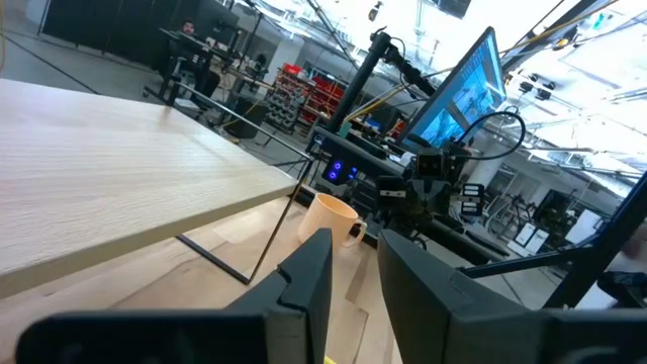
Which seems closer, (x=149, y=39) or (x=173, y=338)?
(x=173, y=338)

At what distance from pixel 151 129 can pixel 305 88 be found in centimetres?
397.4

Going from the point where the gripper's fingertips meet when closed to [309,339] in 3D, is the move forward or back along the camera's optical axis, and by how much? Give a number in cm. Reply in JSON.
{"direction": "back", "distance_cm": 4.9}

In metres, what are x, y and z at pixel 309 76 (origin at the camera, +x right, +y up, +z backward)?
(-0.209, 1.389, -4.170)

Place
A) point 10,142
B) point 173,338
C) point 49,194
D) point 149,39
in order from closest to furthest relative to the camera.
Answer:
point 173,338 → point 49,194 → point 10,142 → point 149,39

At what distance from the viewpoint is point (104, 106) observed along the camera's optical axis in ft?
1.039

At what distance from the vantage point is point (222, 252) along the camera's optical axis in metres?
0.385

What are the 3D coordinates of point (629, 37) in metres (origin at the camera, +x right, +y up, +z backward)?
(2.522, 1.226, -2.703)

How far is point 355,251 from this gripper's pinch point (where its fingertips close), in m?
0.441

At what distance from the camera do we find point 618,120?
337.2 centimetres

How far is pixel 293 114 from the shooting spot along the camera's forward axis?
4.086 m

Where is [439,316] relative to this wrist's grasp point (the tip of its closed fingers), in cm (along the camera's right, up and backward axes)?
(1.2, -0.6, 4.7)

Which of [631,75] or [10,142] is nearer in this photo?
[10,142]

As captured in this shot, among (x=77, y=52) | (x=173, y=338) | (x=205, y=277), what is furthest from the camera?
(x=77, y=52)

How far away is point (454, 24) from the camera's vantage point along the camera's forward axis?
12.075 ft

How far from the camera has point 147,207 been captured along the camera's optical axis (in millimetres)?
197

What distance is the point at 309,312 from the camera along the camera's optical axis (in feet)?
0.199

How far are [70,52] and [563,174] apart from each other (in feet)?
17.153

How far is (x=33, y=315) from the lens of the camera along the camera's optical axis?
22.9 cm

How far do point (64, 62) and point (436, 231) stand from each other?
136.81 inches

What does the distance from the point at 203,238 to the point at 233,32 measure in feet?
14.282

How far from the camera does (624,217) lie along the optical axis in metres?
0.640

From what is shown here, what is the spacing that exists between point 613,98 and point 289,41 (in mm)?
3655

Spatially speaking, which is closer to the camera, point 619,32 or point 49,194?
point 49,194

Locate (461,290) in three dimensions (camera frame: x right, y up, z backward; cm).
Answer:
(2.7, -2.1, -6.5)

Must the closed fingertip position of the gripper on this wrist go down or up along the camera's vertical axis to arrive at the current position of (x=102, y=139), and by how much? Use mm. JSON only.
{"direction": "up", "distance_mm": 55}

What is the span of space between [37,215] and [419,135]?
0.577 m
